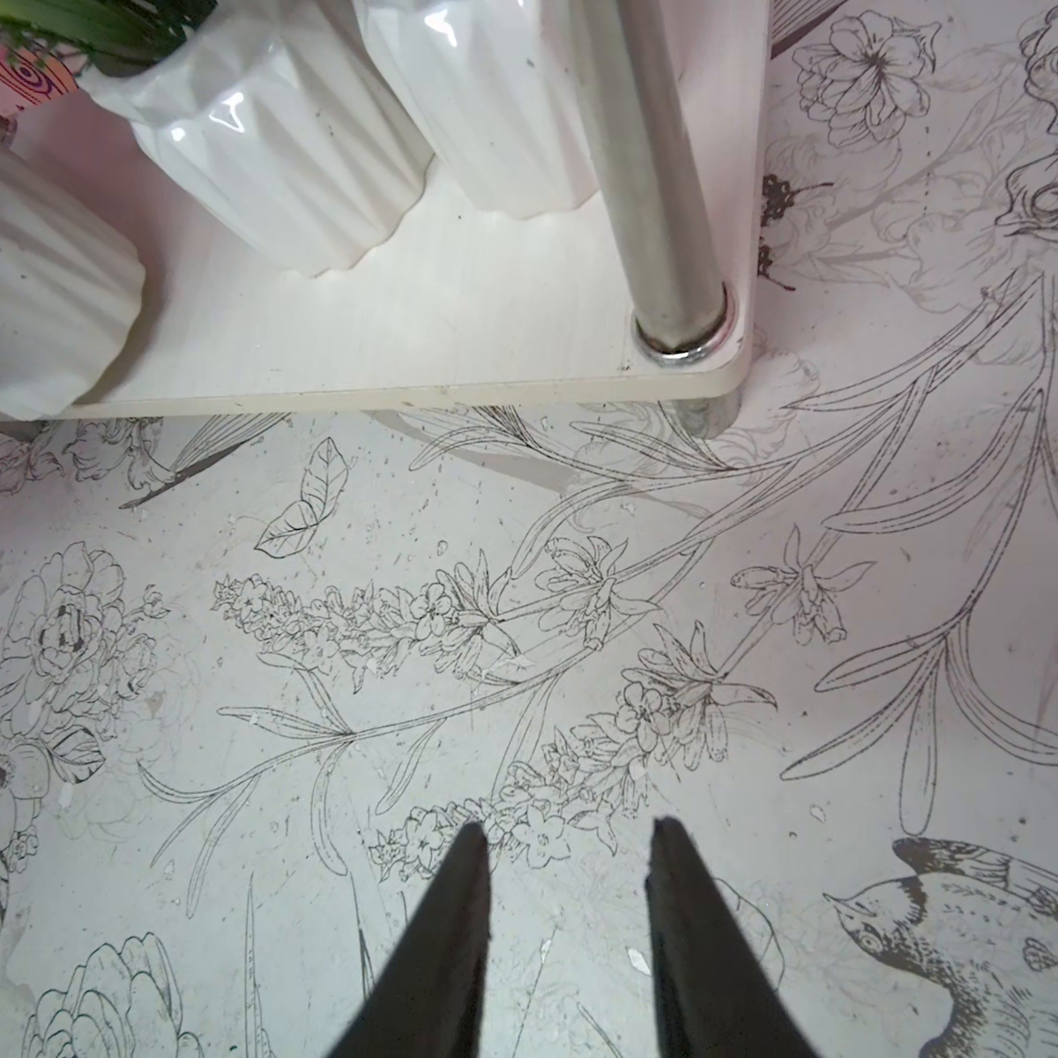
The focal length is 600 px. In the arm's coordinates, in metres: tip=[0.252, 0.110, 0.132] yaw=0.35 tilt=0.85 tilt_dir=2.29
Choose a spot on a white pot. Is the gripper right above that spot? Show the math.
White pot: pixel (266, 115)
Spot straight below the gripper: (703, 787)
Error right in the image ≈ -0.099 m
Error up in the image ≈ 0.185 m
Image right, in the arm's axes = (cos(yaw), sin(yaw)) = (cos(0.35), sin(0.35)) = (0.939, 0.343)
Image up, in the arm's axes = (-sin(yaw), cos(yaw)) = (-0.343, 0.939)
Move = error right × image right + error up × image up = -0.099 × (0.939, 0.343) + 0.185 × (-0.343, 0.939) = (-0.156, 0.140) m
Target = tip + move = (0.252, 0.110) + (-0.156, 0.140) = (0.096, 0.250) m
Distance to move = √((-0.156)² + 0.140²) = 0.210 m
Lined up (within 0.02 m)? 0.210 ≥ 0.02, so no
